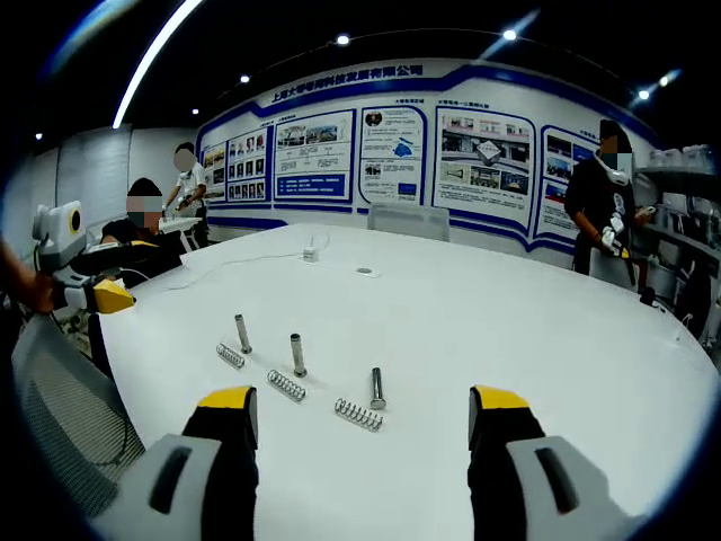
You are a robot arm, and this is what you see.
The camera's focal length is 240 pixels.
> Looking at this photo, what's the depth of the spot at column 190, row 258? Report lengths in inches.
26.9
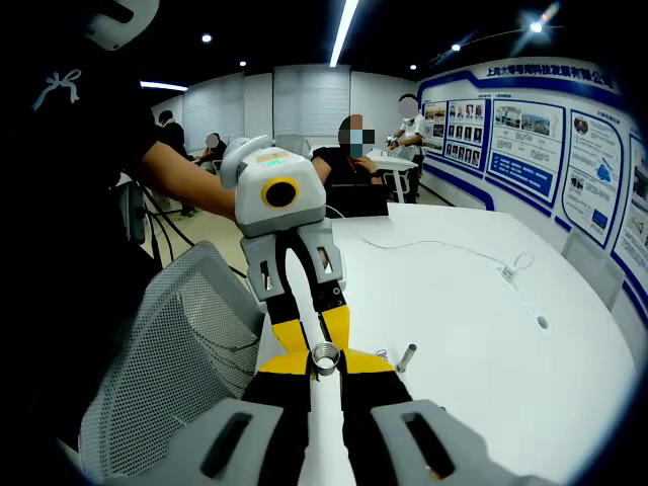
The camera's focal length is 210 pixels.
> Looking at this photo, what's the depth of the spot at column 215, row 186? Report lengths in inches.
10.2
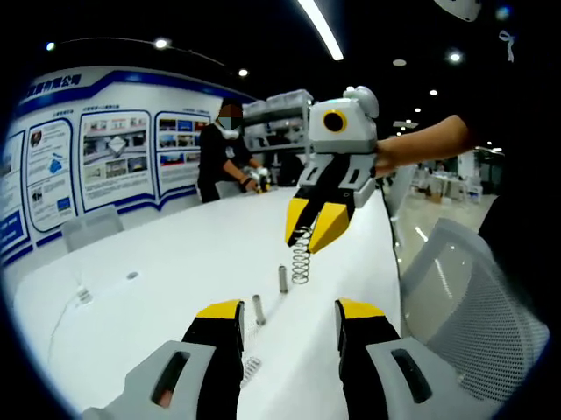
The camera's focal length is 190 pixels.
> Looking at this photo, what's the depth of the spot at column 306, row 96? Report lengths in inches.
83.7
